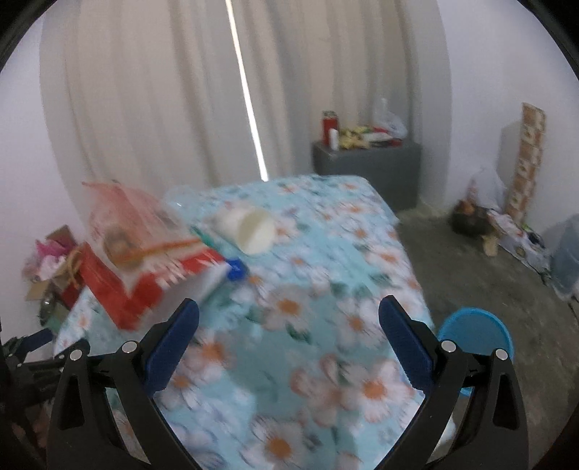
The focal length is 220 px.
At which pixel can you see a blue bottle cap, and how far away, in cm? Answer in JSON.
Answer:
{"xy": [237, 273], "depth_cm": 27.6}

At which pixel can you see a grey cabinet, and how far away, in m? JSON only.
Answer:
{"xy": [366, 169], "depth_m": 1.053}

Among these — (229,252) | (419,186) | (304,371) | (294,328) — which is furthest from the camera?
(419,186)

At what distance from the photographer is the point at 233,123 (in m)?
1.047

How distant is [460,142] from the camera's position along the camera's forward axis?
2.984ft

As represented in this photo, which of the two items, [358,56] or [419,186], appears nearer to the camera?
[358,56]

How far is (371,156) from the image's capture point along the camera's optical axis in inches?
40.01

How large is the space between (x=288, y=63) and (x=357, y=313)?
116.3cm

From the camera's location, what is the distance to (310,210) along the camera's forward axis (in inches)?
15.88

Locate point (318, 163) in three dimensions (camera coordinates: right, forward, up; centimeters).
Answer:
(15.6, 116.3, 41.2)

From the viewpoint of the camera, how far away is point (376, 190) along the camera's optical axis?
3.706 feet

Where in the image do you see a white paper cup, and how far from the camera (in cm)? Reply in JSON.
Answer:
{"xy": [250, 225], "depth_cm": 32.5}

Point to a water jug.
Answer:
(566, 256)

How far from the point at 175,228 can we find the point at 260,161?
106.3 cm

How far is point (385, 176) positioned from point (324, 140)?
38.5 cm

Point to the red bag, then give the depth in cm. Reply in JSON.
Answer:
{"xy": [133, 260], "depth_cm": 16.8}

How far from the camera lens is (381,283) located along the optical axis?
0.258 meters

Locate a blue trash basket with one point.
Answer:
(477,332)

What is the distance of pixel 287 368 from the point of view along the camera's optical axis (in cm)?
18.7

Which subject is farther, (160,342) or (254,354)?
(254,354)

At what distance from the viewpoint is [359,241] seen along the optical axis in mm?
328

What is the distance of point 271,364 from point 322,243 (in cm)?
19.1

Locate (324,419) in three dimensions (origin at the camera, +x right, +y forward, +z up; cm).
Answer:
(3.0, 14.4, -15.5)
